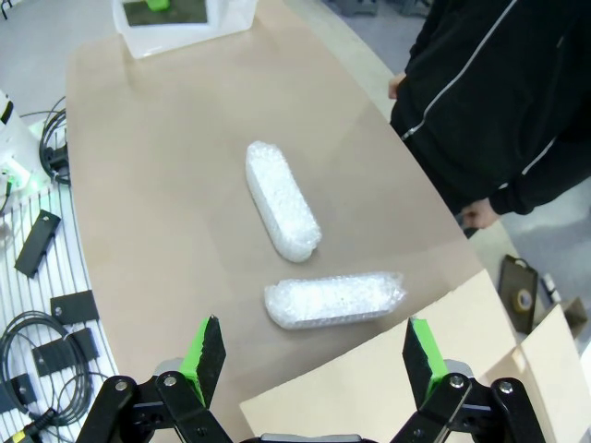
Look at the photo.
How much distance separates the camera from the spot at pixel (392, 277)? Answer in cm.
Somewhere near 41.8 cm.
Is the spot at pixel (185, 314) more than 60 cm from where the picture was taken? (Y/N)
N
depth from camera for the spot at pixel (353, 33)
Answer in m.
Somewhere near 2.067 m.
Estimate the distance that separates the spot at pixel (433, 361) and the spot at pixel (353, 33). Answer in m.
2.453 m or so.
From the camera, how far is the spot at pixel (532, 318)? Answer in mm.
1420 mm.
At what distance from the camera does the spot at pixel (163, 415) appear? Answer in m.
Depth: 0.088 m.
